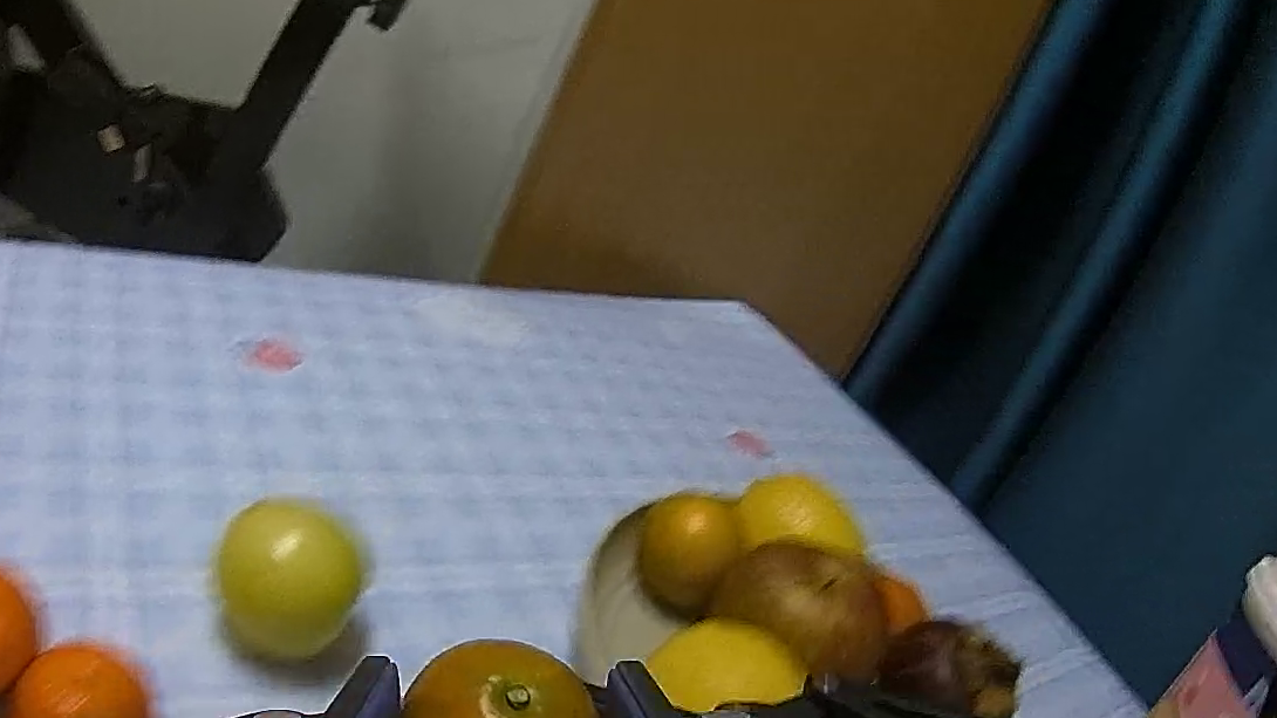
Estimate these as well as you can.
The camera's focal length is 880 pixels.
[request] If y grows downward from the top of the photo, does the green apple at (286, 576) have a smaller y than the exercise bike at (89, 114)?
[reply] no
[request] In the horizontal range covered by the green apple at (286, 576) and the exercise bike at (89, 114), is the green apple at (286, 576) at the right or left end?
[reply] right
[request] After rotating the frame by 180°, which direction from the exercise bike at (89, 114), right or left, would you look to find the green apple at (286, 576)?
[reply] left
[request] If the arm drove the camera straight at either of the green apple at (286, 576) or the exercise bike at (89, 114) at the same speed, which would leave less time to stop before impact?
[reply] the green apple
